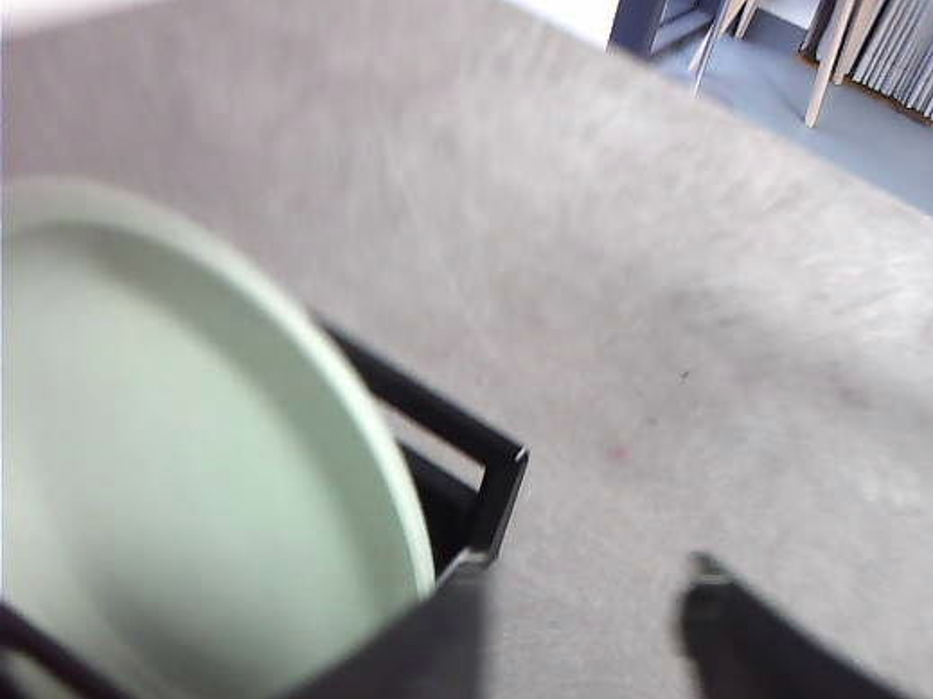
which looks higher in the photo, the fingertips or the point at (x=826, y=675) In the photo, the fingertips appear higher than the point at (x=826, y=675).
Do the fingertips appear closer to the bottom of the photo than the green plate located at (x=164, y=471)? Yes.
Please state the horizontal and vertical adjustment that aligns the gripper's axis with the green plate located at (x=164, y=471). In the gripper frame, pointing the fingers straight at the green plate located at (x=164, y=471) calls for a shift of 14 cm left and 4 cm down.
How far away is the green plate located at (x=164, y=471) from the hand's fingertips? About 20 cm from the green plate located at (x=164, y=471).
